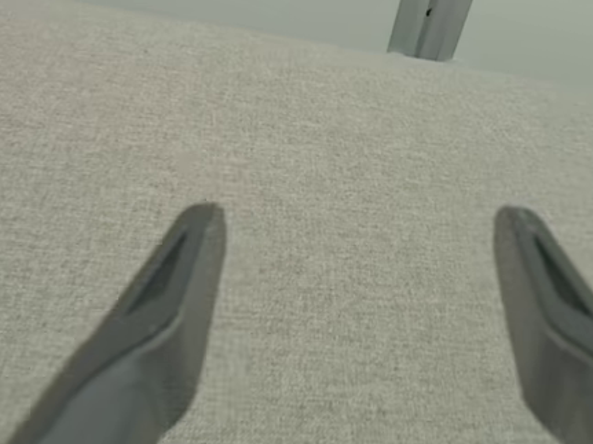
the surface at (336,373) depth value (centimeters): 20.5
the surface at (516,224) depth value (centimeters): 9.9
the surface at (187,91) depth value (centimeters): 31.6
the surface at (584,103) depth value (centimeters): 40.0
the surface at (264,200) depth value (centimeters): 26.1
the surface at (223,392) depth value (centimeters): 19.5
